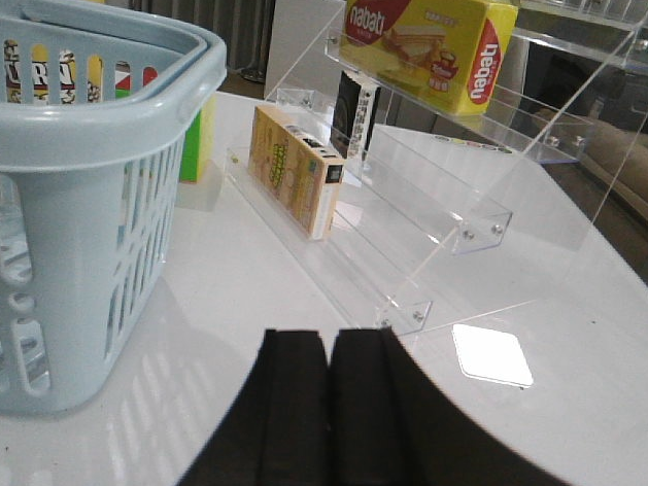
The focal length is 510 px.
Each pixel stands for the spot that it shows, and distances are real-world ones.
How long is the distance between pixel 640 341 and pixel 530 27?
0.293 meters

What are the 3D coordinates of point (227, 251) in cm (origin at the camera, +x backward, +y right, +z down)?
(-45.7, -8.7, 0.8)

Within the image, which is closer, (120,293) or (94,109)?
(94,109)

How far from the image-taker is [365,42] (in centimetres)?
52.0

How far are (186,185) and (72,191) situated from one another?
36.7 cm

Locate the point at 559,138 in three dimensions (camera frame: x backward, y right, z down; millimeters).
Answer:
(-369, 170, -76)

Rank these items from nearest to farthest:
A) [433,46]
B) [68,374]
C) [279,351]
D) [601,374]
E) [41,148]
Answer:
[279,351] → [41,148] → [68,374] → [601,374] → [433,46]

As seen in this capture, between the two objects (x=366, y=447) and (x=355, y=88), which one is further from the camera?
(x=355, y=88)

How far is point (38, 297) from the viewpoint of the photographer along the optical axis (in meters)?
0.225

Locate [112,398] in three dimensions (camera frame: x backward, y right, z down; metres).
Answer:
(-0.302, -0.124, 0.092)

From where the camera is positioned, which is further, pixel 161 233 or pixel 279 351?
pixel 161 233

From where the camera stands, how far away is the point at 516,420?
0.349 metres

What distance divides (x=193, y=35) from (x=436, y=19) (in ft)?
0.705

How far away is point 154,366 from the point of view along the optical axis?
1.079ft

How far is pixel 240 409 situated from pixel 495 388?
0.328m

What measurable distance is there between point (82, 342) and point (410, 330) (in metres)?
0.246

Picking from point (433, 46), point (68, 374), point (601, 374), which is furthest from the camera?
point (433, 46)

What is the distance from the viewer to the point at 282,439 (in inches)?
3.11

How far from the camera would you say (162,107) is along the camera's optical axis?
20.0 cm

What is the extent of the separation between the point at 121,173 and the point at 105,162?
0.075ft

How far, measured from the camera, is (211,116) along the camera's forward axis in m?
0.585

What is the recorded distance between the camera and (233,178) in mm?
584

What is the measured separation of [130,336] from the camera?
0.346 metres
